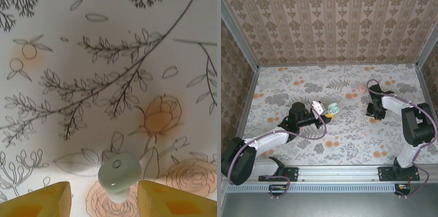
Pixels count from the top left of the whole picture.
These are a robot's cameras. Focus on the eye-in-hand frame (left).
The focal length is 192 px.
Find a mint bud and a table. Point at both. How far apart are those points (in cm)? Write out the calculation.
Mint bud: at (119, 178), depth ≈ 8.9 cm
Table: at (18, 122), depth ≈ 9.7 cm
Gap across the image ≈ 5.7 cm
Depth gap = 9.7 - 8.9 = 0.8 cm
Total distance = sqrt(gap across the image^2 + depth gap^2) = sqrt(5.7^2 + 0.8^2) = 5.8 cm
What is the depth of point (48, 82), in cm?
8.9
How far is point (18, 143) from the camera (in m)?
0.101
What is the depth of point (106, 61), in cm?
8.4
